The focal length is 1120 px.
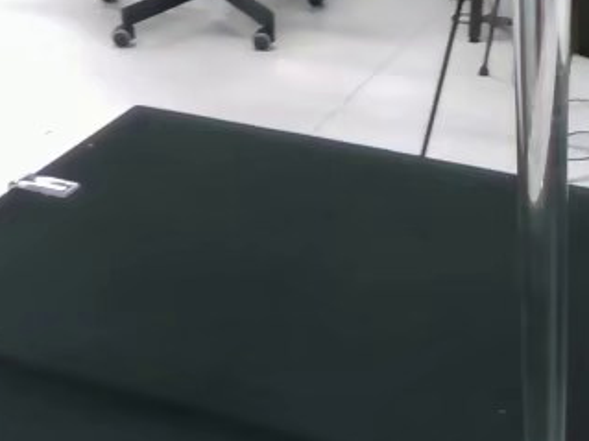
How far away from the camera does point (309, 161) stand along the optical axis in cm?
84.4

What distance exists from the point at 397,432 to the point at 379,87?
2.330m

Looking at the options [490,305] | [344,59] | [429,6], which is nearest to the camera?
[490,305]

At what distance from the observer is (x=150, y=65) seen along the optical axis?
300.7cm

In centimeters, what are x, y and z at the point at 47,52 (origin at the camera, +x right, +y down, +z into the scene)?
(-64.8, -44.1, 308.0)

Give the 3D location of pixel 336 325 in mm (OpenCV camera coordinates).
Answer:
(25, 62, 658)

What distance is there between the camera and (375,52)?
3.059 m

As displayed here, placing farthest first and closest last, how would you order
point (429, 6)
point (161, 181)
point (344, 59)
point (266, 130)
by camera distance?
point (429, 6) > point (344, 59) > point (266, 130) > point (161, 181)

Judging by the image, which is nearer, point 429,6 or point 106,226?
point 106,226

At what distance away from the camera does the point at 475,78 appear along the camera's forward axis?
2.880 meters

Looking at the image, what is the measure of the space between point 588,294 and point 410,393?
151 mm

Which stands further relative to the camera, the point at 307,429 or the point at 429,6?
the point at 429,6

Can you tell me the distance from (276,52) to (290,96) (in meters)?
0.291

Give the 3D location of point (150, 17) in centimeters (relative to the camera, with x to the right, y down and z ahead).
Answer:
(-40.4, -57.4, 328.5)

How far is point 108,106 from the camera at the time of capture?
2783 millimetres

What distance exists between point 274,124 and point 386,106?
0.289 m

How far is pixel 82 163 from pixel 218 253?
0.556ft

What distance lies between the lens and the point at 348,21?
3.270m

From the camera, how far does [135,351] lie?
639 millimetres

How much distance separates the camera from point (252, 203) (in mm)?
789

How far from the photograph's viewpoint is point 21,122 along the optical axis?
2708 millimetres

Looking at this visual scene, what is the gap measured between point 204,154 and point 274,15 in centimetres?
226.8

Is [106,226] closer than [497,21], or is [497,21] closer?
[106,226]
